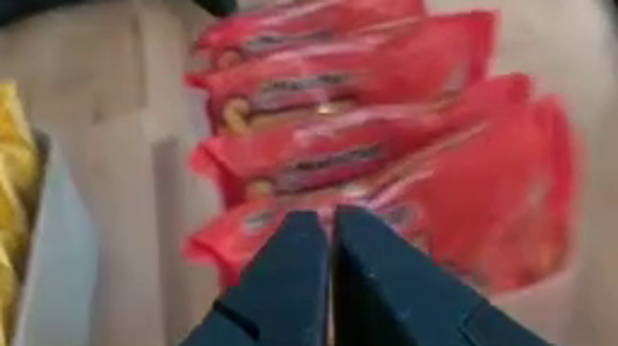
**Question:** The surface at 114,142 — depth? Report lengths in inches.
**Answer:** 21.3

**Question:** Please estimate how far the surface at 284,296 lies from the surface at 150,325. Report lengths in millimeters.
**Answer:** 367

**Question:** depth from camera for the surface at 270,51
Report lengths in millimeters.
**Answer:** 360

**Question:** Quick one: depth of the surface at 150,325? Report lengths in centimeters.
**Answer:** 42.7

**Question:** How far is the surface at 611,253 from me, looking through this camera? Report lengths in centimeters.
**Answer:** 39.7

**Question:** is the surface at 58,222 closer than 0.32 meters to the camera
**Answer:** no

